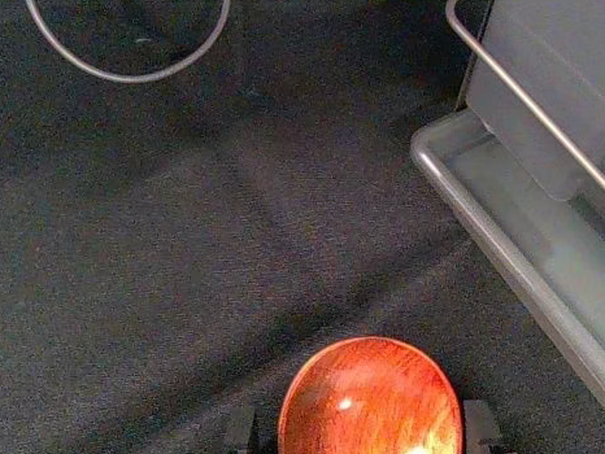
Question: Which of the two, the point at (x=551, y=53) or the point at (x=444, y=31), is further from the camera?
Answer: The point at (x=444, y=31)

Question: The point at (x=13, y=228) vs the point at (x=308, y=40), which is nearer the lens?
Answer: The point at (x=13, y=228)

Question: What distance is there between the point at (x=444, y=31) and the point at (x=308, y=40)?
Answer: 7.6 centimeters

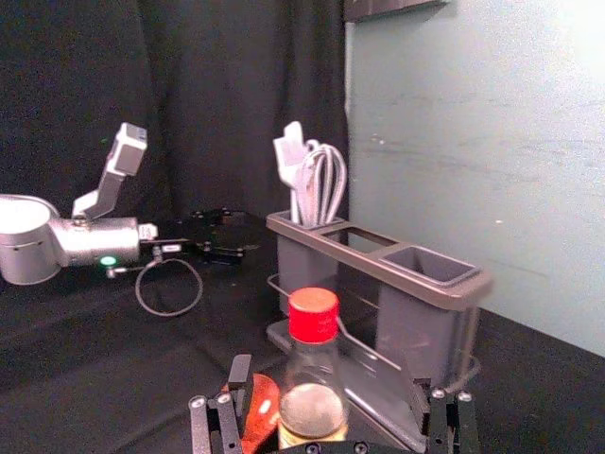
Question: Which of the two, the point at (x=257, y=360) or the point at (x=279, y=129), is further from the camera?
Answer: The point at (x=279, y=129)

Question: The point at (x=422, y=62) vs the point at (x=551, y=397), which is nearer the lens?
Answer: The point at (x=551, y=397)

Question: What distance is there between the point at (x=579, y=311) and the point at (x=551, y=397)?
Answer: 43.3 centimeters

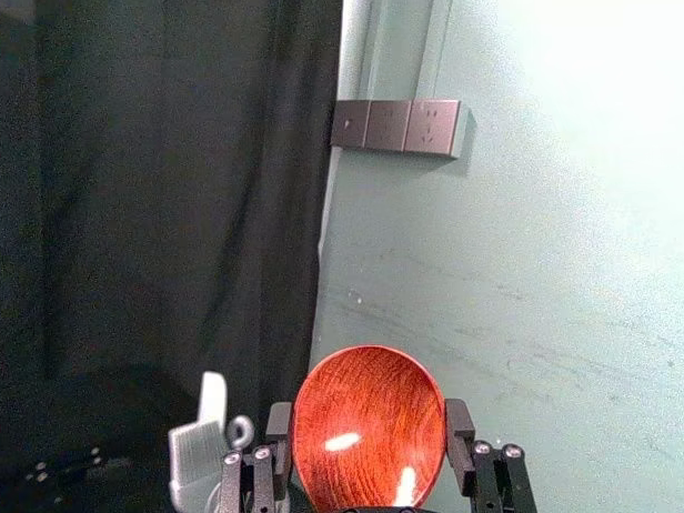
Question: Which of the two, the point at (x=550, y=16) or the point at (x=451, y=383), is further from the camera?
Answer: The point at (x=451, y=383)

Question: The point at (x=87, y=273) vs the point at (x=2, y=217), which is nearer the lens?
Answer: The point at (x=2, y=217)

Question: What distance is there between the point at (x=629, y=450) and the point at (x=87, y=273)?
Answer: 85.8 centimeters

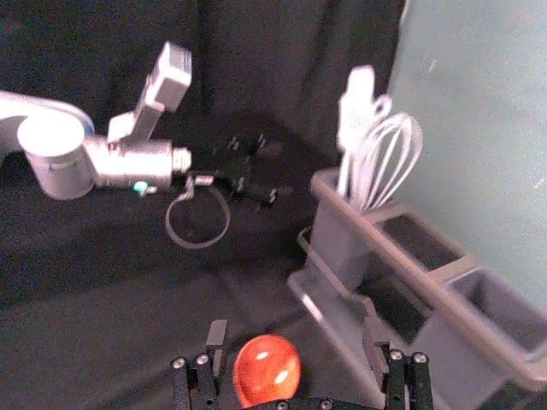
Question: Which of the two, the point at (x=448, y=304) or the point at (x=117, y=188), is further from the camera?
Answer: The point at (x=117, y=188)

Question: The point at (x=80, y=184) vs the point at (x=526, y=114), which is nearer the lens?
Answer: The point at (x=80, y=184)

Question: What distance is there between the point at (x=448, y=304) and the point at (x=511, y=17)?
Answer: 68.4 centimeters

